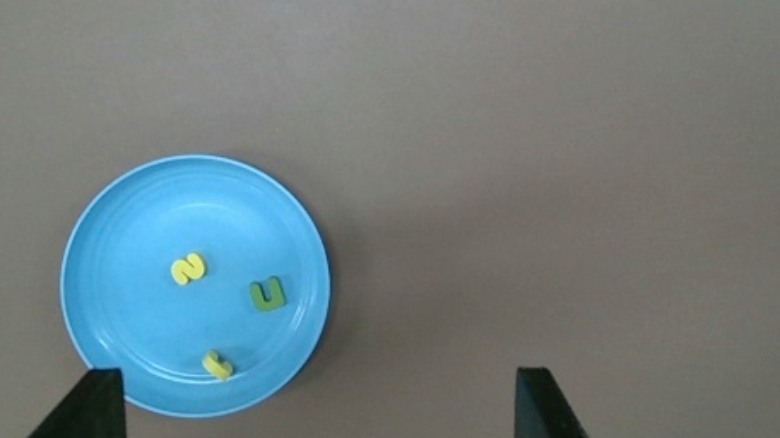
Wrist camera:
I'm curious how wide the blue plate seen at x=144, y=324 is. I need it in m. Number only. 0.198
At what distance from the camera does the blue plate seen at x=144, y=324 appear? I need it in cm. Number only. 50.8
